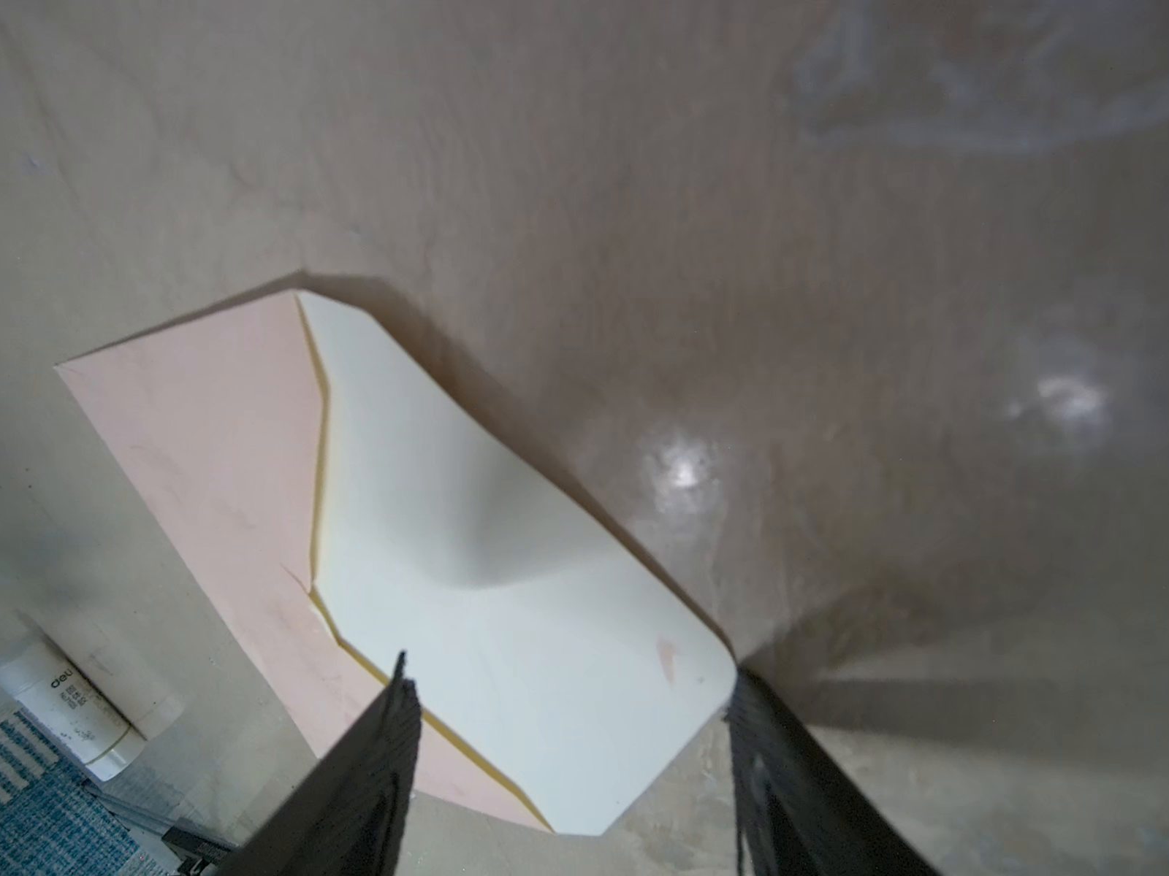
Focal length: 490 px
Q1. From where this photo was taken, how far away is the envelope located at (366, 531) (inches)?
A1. 4.6 inches

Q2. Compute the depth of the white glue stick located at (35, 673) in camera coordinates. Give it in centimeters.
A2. 28.4 centimeters

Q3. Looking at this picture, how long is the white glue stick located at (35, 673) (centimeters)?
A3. 9.0 centimeters

